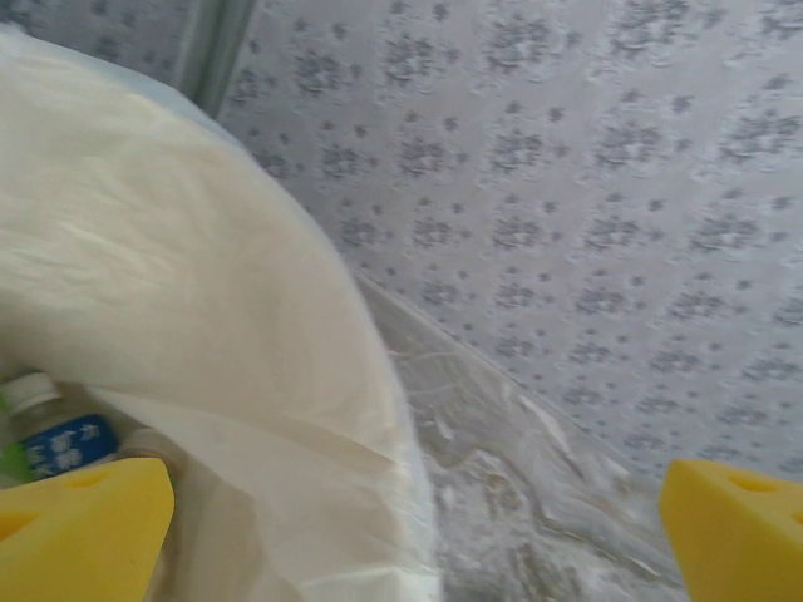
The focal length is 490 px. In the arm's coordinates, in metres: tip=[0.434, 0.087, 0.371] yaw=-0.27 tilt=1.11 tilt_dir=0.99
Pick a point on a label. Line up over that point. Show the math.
Label: pixel (82, 442)
Spot straight below the gripper: (275, 538)
Gap right in the picture ~ -0.071 m
Gap up in the picture ~ 0.072 m
Picture right, in the arm's axes = (cos(yaw), sin(yaw)) = (cos(-0.27), sin(-0.27)) = (0.964, -0.267)
Picture up, in the arm's axes = (-sin(yaw), cos(yaw)) = (0.267, 0.964)
Move = gap right * picture right + gap up * picture up = -0.071 * (0.964, -0.267) + 0.072 * (0.267, 0.964) = (-0.049, 0.088) m
New position = tip + move = (0.434, 0.087) + (-0.049, 0.088) = (0.385, 0.175) m
Length of the move = sqrt((-0.049)**2 + 0.088**2) = 0.101 m
Lined up already (within 0.02 m)? 0.101 >= 0.02, so no
